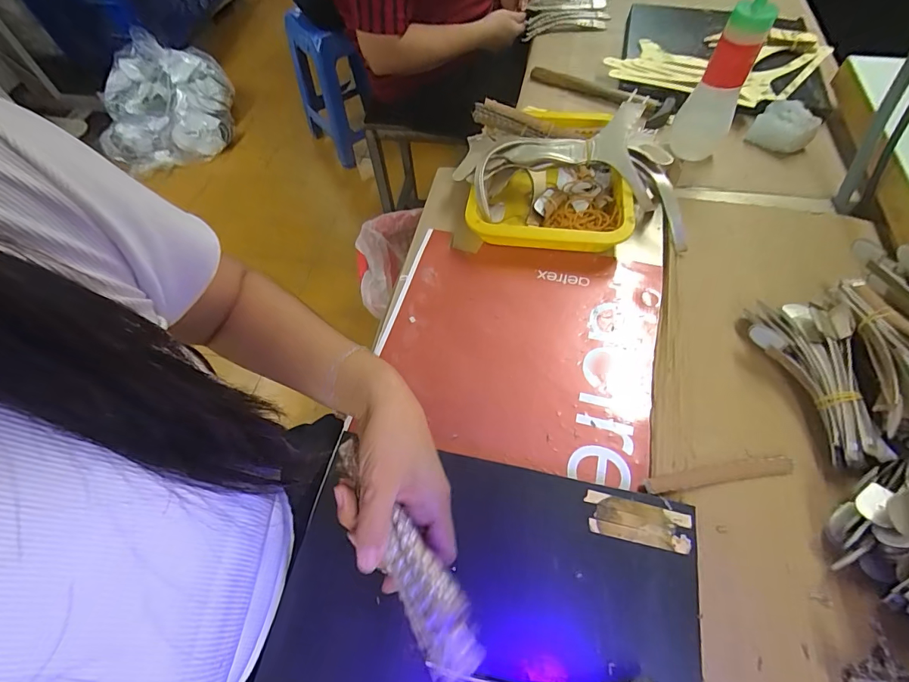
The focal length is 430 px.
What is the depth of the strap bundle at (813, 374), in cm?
40.4
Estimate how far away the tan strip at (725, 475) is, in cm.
37.6
